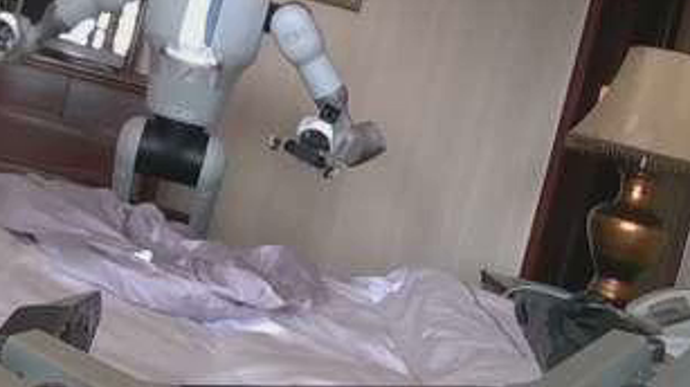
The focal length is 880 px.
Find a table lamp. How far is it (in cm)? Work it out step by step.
Position in the image: (650, 122)
Opposite edges: (634, 48), (657, 260)
Size in pixels = sqrt((657 - 634)**2 + (260 - 48)**2) = 213 px
True size ~ 59.2 cm
Depth = focal length * true size / size in pixels = 880 * 59.2 / 213 = 244.6 cm
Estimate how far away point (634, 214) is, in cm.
241.5
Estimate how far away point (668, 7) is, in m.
3.616
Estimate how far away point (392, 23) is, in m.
3.728
